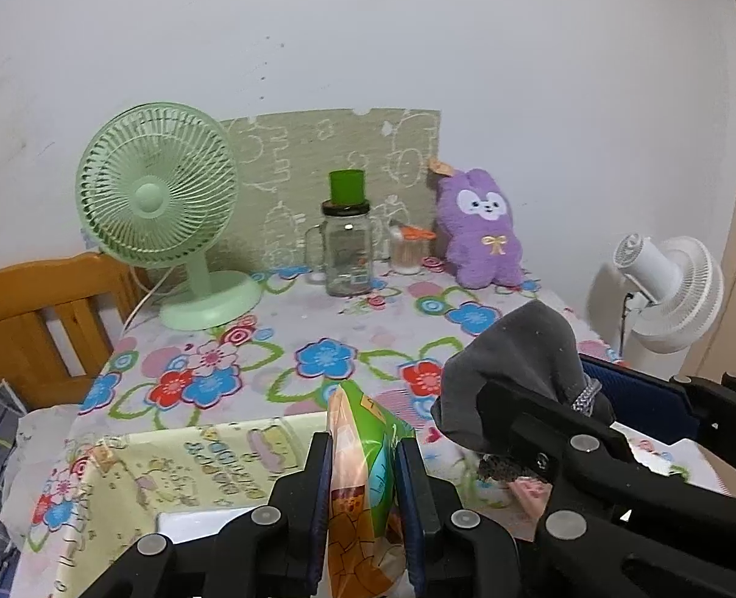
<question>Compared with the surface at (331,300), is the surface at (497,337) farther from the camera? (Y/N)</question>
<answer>N</answer>
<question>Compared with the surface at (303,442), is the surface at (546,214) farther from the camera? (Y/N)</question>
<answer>Y</answer>
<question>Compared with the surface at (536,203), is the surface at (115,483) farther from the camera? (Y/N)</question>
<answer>N</answer>
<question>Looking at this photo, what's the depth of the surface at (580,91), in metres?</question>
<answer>Approximately 0.604 m</answer>
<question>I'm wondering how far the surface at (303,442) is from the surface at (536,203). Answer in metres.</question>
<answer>Approximately 0.690 m</answer>
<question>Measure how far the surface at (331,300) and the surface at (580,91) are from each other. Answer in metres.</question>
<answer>Approximately 0.669 m</answer>
